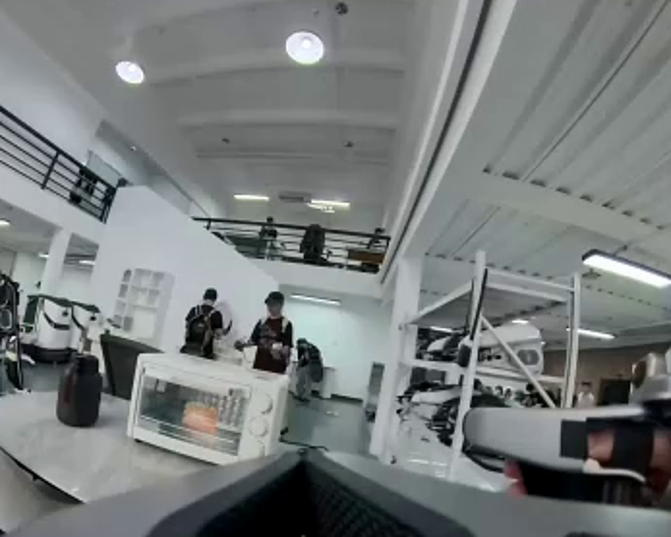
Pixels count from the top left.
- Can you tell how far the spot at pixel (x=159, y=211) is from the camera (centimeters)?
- I'd say 474.3 cm.
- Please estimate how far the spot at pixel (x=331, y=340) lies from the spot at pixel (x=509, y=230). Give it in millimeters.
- Best guess: 4096 mm.
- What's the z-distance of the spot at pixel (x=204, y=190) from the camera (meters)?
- Roughly 7.008 m from the viewpoint.
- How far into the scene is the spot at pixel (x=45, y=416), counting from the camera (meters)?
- That's 0.563 m.
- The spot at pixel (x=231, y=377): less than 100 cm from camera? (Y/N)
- Y
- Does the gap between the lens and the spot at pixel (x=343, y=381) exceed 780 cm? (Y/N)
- N
